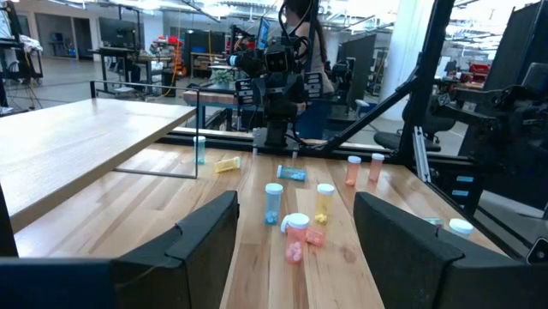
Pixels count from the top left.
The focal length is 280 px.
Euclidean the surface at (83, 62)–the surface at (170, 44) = 158 cm
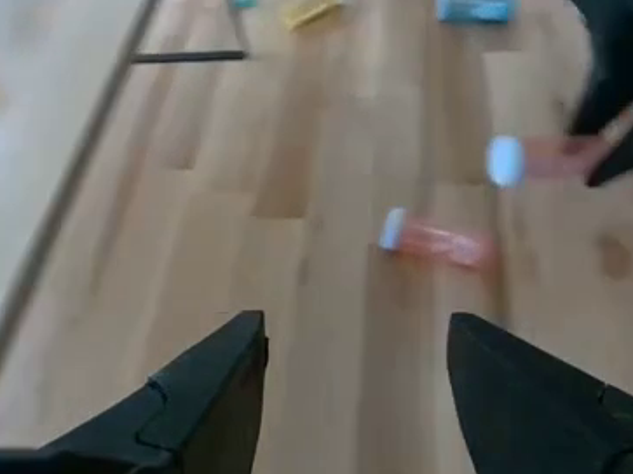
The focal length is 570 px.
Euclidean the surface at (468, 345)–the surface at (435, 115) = 36 cm
